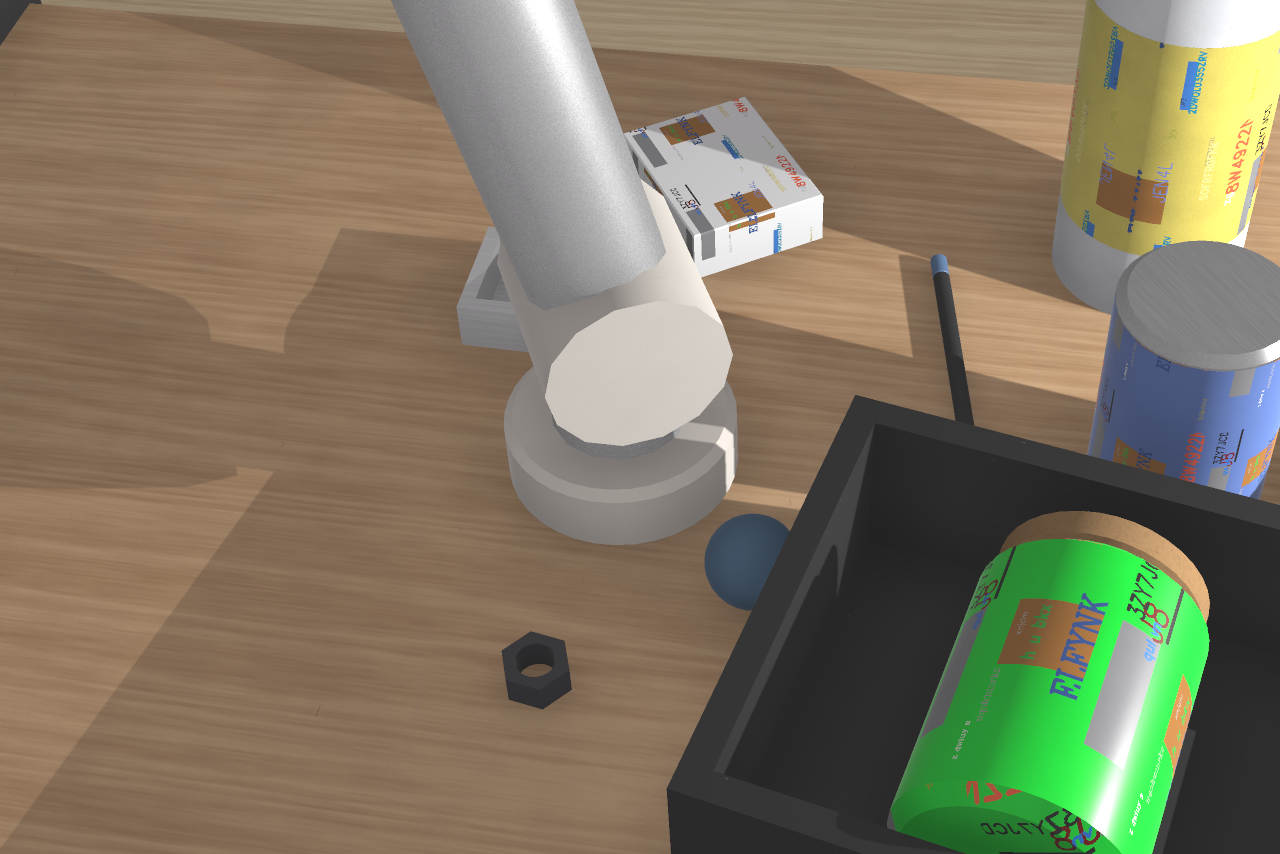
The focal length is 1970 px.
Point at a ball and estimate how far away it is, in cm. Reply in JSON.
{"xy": [743, 557], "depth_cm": 79.1}
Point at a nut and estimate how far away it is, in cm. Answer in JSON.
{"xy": [532, 655], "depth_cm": 79.9}
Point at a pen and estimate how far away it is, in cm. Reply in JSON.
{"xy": [951, 340], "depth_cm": 91.0}
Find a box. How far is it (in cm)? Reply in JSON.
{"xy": [728, 185], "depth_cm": 96.3}
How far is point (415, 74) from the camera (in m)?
1.085
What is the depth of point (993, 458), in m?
0.772
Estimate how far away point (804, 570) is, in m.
0.735
